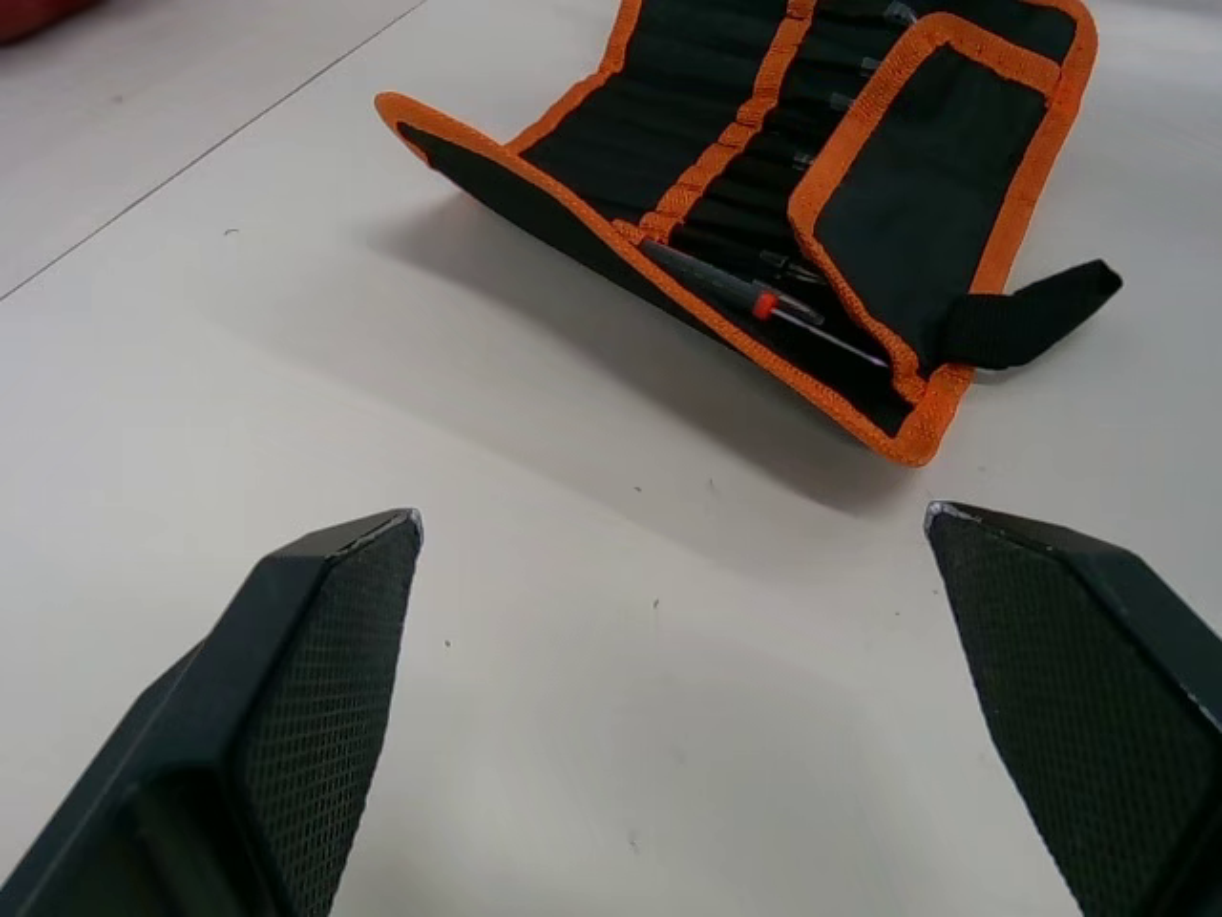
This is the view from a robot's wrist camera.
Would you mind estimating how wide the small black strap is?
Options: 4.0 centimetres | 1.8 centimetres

1.8 centimetres

